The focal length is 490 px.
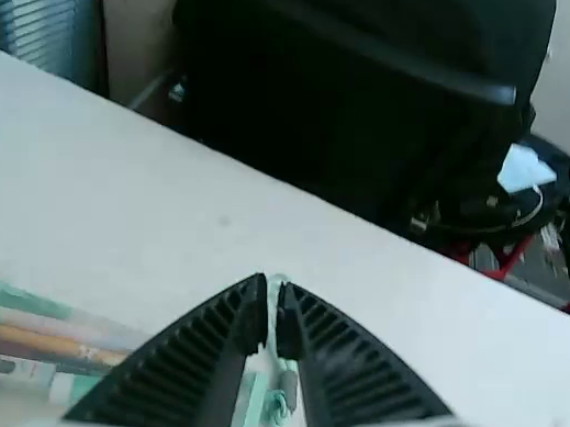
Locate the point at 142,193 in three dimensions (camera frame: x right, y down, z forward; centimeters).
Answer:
(-14.6, -2.0, 50.8)

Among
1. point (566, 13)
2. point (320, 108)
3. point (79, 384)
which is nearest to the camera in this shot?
point (79, 384)

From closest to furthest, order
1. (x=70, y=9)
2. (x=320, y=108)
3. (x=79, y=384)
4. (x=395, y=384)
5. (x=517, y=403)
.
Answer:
(x=395, y=384), (x=79, y=384), (x=517, y=403), (x=320, y=108), (x=70, y=9)

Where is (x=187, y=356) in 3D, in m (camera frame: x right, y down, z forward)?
(-0.020, 0.029, 0.103)

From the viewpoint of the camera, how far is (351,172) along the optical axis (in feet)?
2.45

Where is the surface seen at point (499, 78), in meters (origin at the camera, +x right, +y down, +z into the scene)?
(0.259, -0.164, 0.596)

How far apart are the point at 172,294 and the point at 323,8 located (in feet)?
1.23

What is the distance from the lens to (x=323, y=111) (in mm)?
672

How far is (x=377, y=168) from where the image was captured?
0.73 m

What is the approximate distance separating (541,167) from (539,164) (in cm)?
1.3

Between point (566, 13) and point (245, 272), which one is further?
point (566, 13)

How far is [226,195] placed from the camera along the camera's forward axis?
0.55 metres

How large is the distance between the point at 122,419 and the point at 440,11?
22.93 inches

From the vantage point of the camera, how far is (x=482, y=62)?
0.58 metres

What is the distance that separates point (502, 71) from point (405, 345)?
1.150 ft

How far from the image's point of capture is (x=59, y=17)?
109.3 cm

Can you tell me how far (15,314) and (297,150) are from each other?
46.6 cm

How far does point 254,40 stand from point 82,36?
73.3 centimetres

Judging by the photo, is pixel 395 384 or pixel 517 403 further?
pixel 517 403

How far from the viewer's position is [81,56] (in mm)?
1221

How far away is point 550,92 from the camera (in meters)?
1.99

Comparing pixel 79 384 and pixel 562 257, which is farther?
pixel 562 257

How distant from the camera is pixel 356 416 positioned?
0.09 meters
